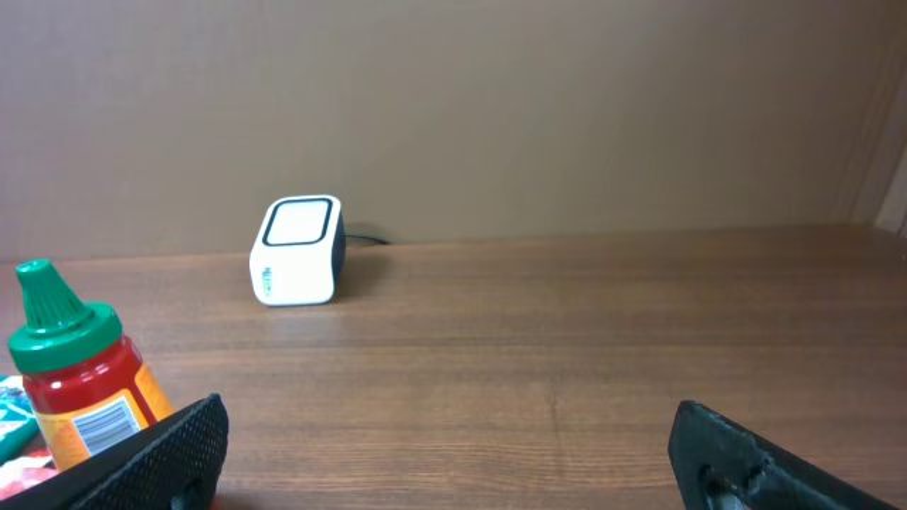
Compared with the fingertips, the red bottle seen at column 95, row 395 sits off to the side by 16 centimetres left.
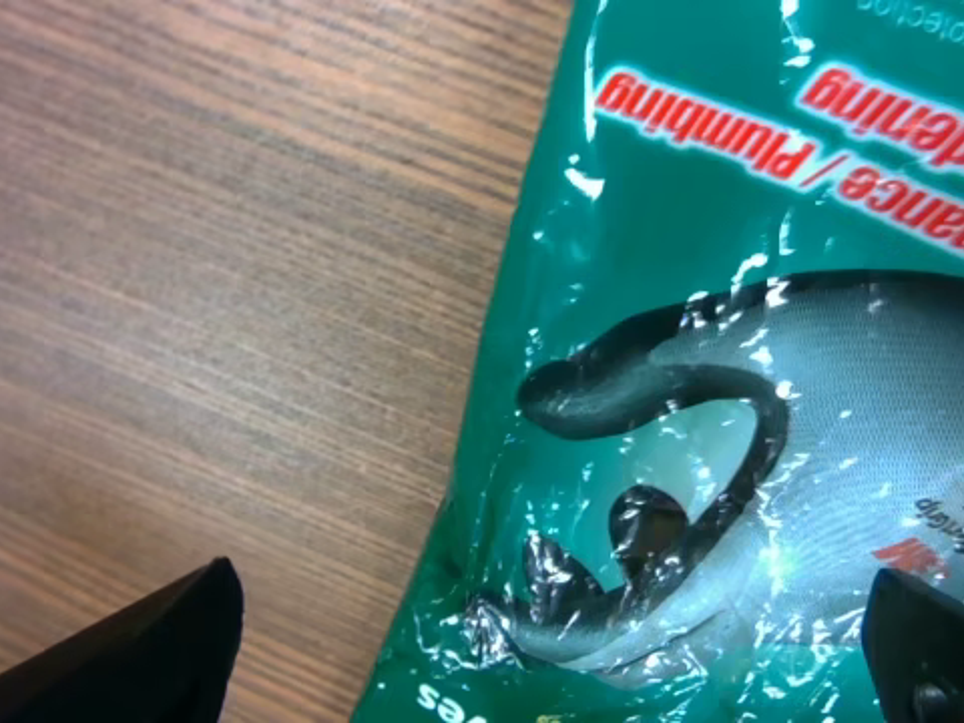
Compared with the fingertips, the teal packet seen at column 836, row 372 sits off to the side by 5 centimetres right.
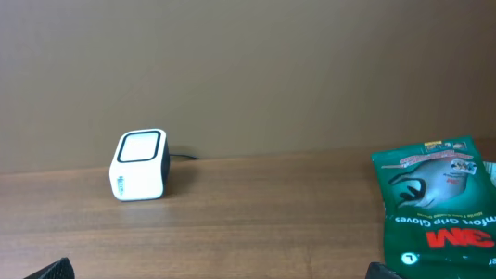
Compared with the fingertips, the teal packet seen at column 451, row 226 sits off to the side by 27 centimetres right.
